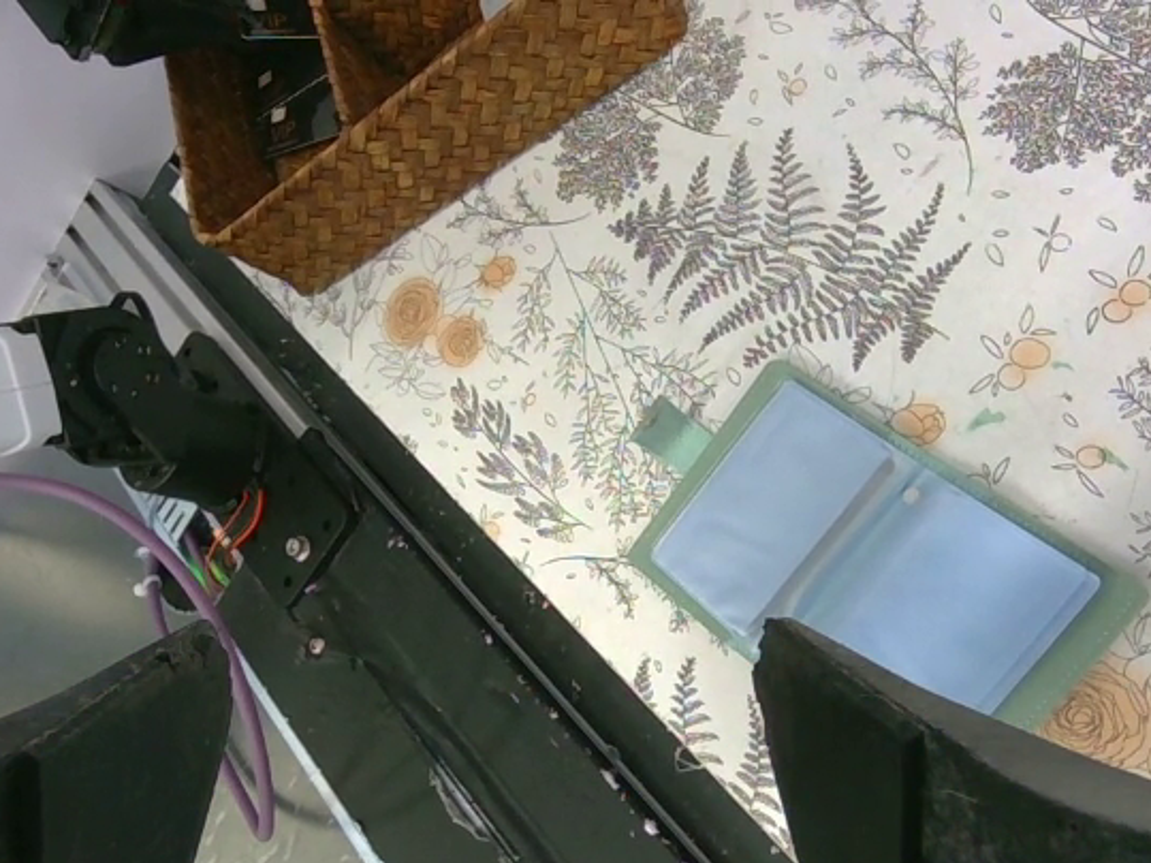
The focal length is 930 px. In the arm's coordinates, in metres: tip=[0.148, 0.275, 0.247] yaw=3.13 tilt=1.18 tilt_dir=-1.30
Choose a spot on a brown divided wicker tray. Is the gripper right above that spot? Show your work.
Brown divided wicker tray: pixel (460, 86)
Spot straight below the gripper: (863, 686)
Offset right in the image ≈ -0.136 m
Offset up in the image ≈ 0.269 m
Image right, in the arm's axes = (cos(yaw), sin(yaw)) = (cos(3.13), sin(3.13)) = (-1.000, 0.012)
Image up, in the arm's axes = (-sin(yaw), cos(yaw)) = (-0.012, -1.000)
Move = offset right * image right + offset up * image up = -0.136 * (-1.000, 0.012) + 0.269 * (-0.012, -1.000) = (0.133, -0.271) m
New position = tip + move = (0.148, 0.275) + (0.133, -0.271) = (0.281, 0.004) m
Length of the move = sqrt(0.133^2 + (-0.271)^2) = 0.302 m
Lined up (within 0.02 m)? 0.302 >= 0.02, so no
